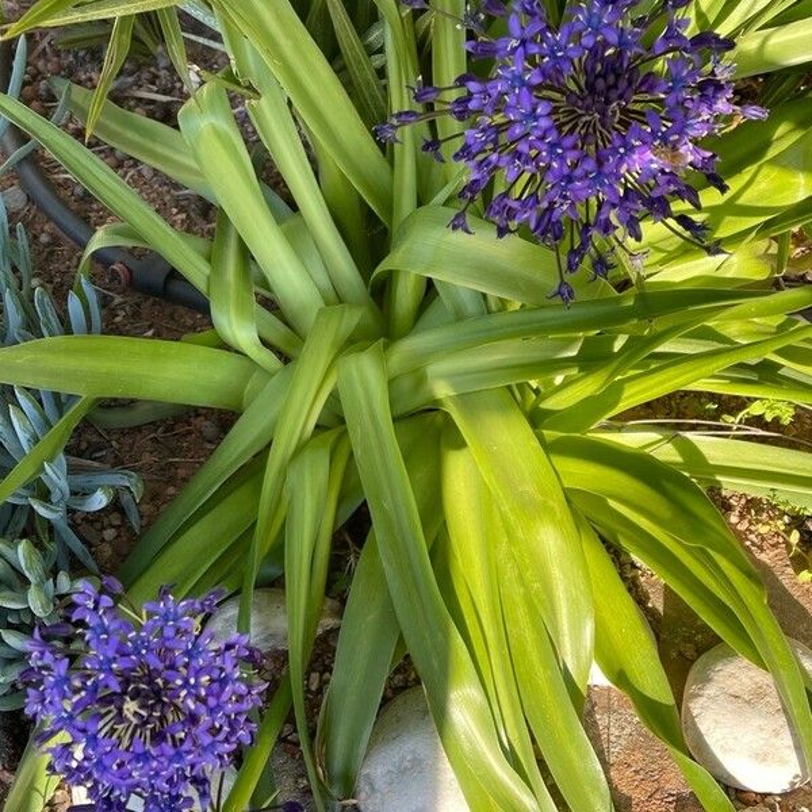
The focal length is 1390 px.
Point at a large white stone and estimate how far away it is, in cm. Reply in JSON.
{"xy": [267, 619], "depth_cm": 100.9}
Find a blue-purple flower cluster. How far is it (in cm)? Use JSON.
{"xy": [140, 698], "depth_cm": 77.6}
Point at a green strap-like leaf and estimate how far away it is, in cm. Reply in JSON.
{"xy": [374, 621], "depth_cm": 93.0}
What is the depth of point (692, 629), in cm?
108.6
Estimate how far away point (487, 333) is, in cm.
91.3
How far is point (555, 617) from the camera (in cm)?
88.6
